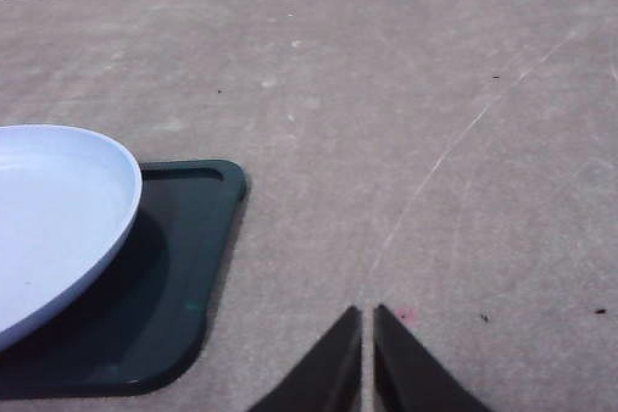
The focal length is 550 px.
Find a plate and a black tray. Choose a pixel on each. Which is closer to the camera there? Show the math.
Plate: pixel (53, 191), depth ≈ 32.8 cm
Black tray: pixel (128, 337), depth ≈ 24.7 cm
Compare the depths: 24.7 < 32.8
Closer to the camera: black tray
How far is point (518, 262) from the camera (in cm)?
28.0
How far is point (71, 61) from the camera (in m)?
0.51
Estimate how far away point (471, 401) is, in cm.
8.2
